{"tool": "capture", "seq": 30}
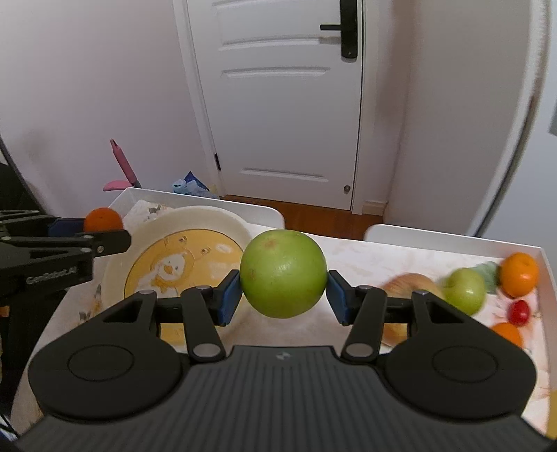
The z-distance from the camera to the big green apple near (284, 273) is 0.117 metres.
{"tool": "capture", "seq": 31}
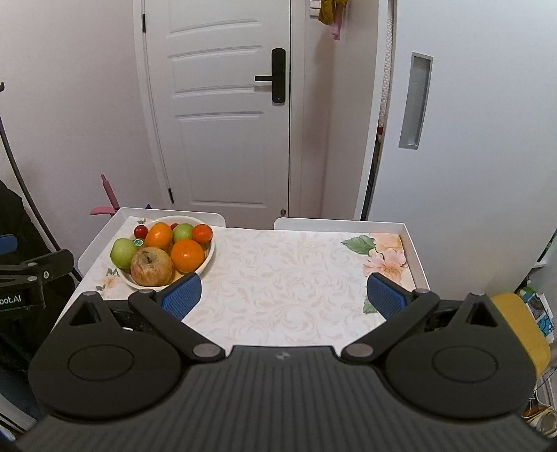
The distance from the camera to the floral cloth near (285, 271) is 0.448 metres.
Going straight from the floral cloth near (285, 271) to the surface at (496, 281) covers 0.917 metres.
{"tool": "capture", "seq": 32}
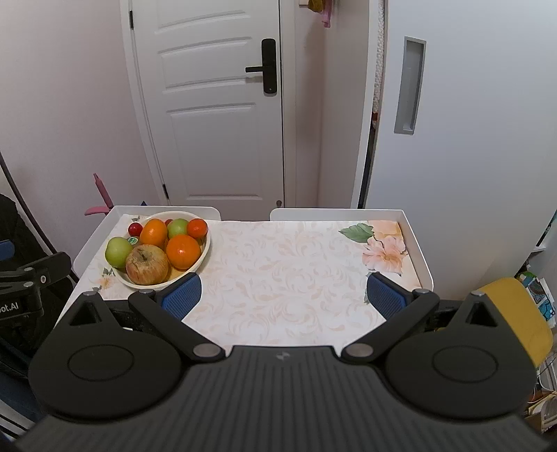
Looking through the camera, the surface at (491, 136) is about 0.450 metres away.
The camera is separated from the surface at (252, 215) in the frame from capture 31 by 1.612 metres.
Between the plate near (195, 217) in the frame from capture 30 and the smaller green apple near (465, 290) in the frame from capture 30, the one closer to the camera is the smaller green apple.
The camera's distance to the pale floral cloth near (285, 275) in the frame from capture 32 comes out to 0.421 metres.
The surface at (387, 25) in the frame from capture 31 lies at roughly 0.341 metres from the camera.
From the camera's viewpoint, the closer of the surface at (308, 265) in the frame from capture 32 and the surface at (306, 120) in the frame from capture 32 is the surface at (308, 265) in the frame from capture 32.
